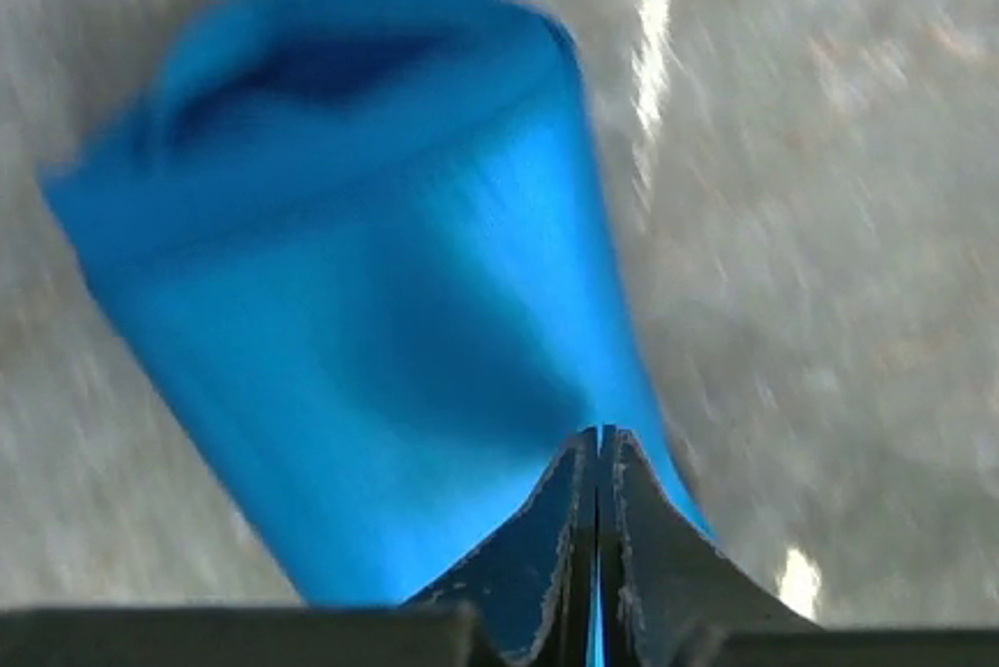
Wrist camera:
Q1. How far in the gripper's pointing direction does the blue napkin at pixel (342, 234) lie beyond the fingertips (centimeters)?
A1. About 1.2 cm.

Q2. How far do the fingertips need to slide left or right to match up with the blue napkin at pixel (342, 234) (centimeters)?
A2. 3.6 cm left.

